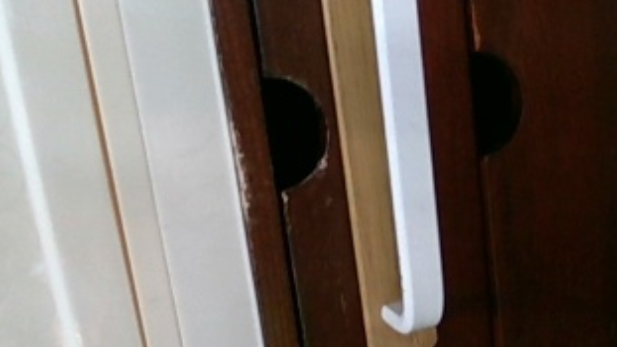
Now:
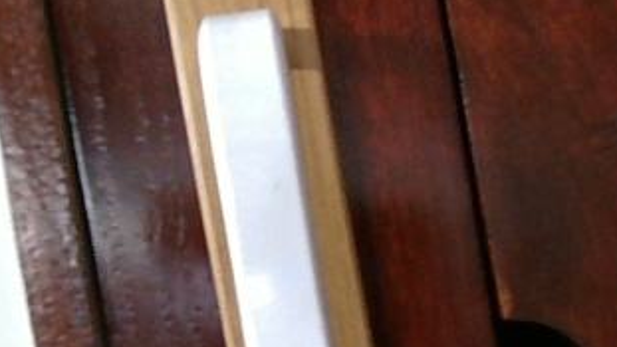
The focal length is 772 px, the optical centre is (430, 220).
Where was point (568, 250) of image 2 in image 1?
[511, 14]
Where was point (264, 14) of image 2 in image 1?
out of view
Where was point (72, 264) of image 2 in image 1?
out of view
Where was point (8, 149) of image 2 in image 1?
out of view
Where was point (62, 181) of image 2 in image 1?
out of view
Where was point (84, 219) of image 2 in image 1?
out of view
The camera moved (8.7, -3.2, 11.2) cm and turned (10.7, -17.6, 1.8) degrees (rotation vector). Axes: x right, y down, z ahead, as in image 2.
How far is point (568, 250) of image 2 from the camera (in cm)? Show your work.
Match in image 1: (511, 14)
Lens distortion: small
Corrected for the turn = (511, 14) rotated by (-10.7, 17.6, -1.8) degrees = (756, 147)
Disparity in x = 756 − 568 = 188 px
Pixels from centre = 756 − 430 = 326 px
Depth = (focal length × move right − pixels from centre × move ahead) / disparity = (772 × 8.7 − 326 × 11.2) / 188 = (6716.4 − 3651.2) / 188 = 3065.2 / 188 = 16.3 cm
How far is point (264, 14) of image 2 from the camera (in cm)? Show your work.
Match in image 1: out of view, so can't triangulate
Depth ≈ 13.1 cm
